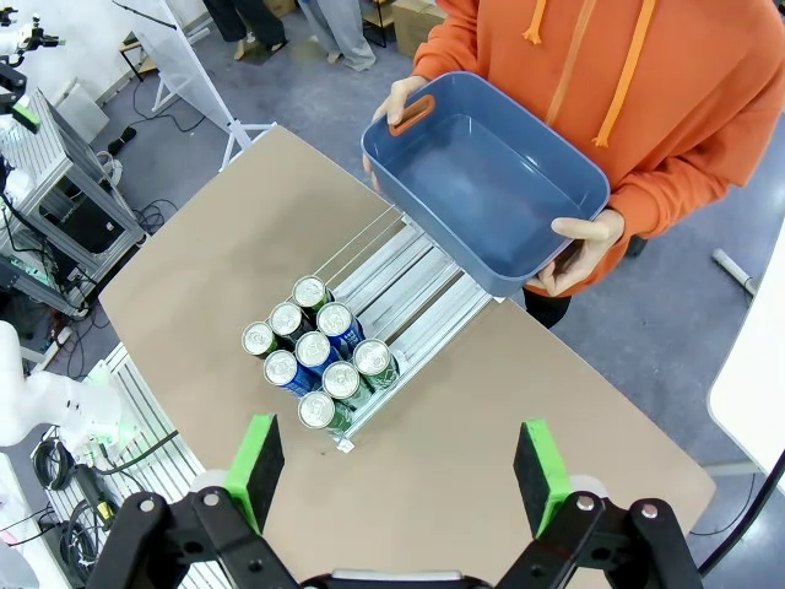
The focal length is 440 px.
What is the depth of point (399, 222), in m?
0.827
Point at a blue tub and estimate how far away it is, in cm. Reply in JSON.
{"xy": [475, 168], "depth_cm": 60.6}
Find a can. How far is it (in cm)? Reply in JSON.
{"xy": [320, 411], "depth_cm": 57.8}
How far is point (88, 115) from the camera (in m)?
2.225
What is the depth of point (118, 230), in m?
1.827
